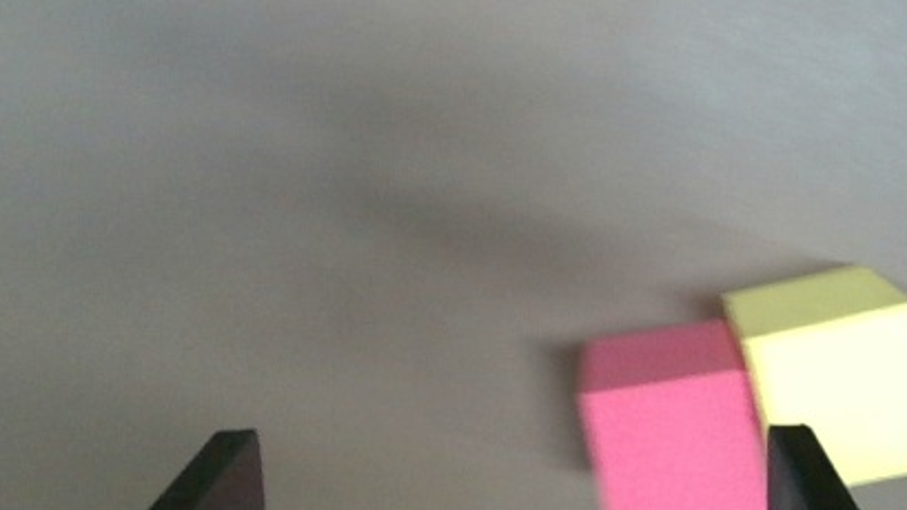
### Determine if the end effector, advanced 0.072 m along its pointing direction, would still be short of the pink-red cube at (673, 429). Yes or no?
yes

### How far forward is the yellow cube at (841, 373), measured from the fingertips along where the gripper points in metres?
0.135 m

### Measure the sideways offset of the yellow cube at (841, 373) from the jaws. Use metres.
right by 0.108 m

### From the wrist camera view, is the pink-red cube at (673, 429) on the gripper's left side? Yes or no?
no

